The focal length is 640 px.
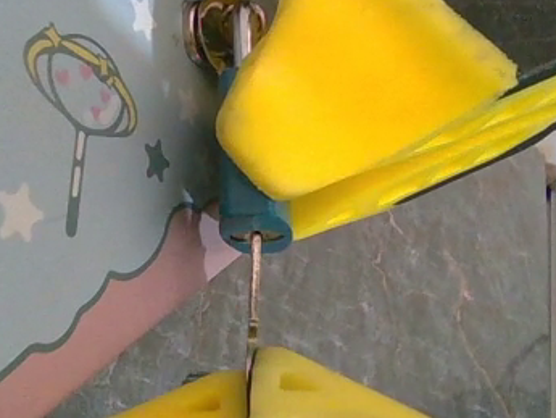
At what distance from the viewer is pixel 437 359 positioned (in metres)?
0.35

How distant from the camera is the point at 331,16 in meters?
0.09

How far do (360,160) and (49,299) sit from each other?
0.145 feet

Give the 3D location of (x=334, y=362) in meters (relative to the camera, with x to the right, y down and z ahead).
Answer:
(0.025, 0.069, 0.297)

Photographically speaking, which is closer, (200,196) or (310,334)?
(200,196)

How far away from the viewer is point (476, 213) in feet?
1.60

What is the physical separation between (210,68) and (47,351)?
55mm

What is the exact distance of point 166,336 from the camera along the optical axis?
0.24m

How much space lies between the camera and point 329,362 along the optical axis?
11.61 inches

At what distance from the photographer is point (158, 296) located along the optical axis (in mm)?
94

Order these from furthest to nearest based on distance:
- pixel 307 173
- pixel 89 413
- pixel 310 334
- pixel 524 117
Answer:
pixel 310 334, pixel 89 413, pixel 524 117, pixel 307 173

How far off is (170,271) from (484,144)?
0.203 ft

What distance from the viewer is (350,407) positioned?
0.08 m

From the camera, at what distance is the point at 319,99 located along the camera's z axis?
0.09 m

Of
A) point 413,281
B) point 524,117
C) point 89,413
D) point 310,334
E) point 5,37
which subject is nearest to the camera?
point 5,37

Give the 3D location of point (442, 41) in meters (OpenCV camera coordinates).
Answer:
(0.022, -0.022, 0.084)

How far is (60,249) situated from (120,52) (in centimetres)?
2.9

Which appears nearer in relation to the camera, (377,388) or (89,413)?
(89,413)

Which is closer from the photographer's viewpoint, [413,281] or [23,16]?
[23,16]

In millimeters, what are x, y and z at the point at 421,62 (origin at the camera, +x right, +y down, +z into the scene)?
(19, -20, 85)

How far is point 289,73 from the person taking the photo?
0.09 metres

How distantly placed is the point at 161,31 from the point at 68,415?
0.15 metres
